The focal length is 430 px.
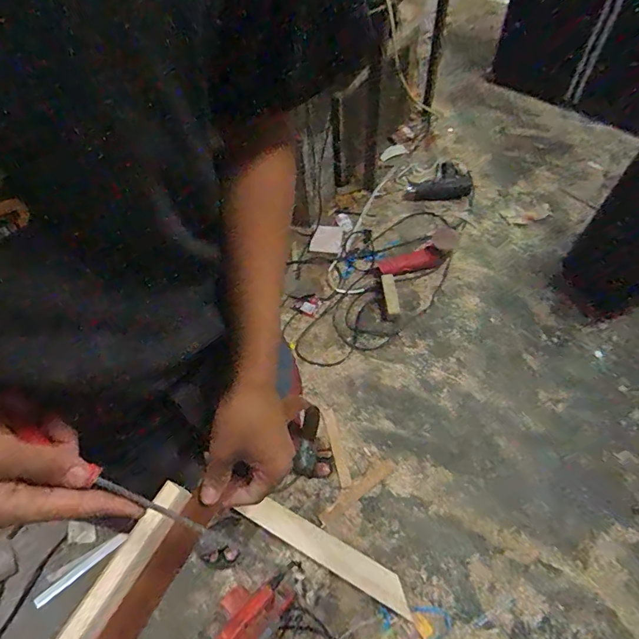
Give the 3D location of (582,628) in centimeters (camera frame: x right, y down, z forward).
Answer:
(62.8, 73.9, 103.3)

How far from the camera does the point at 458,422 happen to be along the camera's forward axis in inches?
52.49

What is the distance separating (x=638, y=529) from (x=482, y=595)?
48.1 cm

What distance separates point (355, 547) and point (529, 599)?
0.443m

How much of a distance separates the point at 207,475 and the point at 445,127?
2005 mm

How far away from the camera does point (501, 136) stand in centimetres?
202.2

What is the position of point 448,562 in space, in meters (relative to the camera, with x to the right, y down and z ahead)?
(0.335, 0.632, 1.123)

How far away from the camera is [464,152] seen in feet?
7.122

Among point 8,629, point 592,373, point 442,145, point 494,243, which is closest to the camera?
point 8,629

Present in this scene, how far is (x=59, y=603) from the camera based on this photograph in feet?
3.845

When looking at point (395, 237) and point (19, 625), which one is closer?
point (19, 625)

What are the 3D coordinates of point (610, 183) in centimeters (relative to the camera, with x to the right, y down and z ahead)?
(105.1, -49.0, 156.2)

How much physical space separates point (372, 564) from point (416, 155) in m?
1.613

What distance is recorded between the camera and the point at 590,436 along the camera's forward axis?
4.246ft

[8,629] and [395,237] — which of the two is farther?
[395,237]

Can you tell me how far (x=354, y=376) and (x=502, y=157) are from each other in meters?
1.328

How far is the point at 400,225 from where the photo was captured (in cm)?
173.8

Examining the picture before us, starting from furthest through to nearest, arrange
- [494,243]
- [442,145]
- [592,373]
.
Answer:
[442,145] → [494,243] → [592,373]

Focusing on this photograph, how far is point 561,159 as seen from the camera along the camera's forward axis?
72.06 inches

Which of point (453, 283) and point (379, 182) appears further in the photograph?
point (379, 182)

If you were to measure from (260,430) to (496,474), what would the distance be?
1074 millimetres

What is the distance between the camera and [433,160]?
1920 mm

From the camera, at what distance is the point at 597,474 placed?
124.0 centimetres
